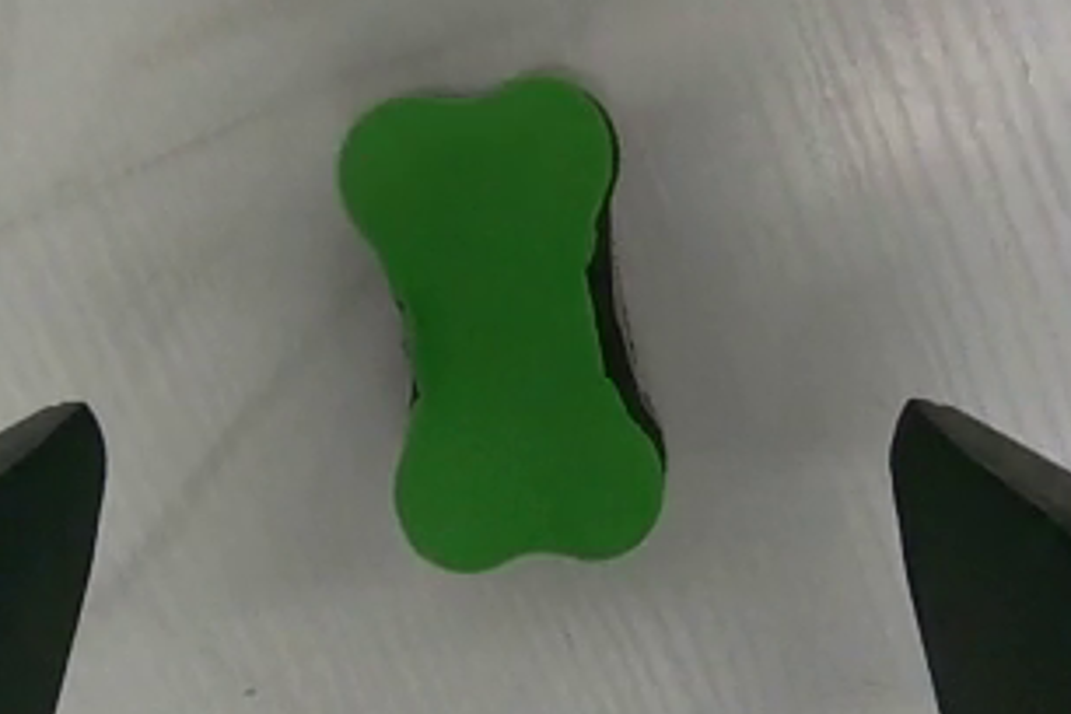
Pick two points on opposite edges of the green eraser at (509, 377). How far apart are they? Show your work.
Physical size ≈ 6.8 cm
Edge pixels: (469, 100), (535, 550)
Size in pixels = √((535 - 469)² + (550 - 100)²) = 455 px
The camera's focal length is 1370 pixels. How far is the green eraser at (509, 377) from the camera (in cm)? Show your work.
Depth = focal length × physical size / size in pixels = 1370 × 6.8 / 455 = 20.5 cm
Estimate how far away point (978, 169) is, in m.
0.205
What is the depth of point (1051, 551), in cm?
10.7
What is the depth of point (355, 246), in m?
0.221
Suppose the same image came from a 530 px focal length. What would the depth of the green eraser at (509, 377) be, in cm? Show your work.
Depth = focal length × physical size / size in pixels = 530 × 6.8 / 455 = 7.9 cm
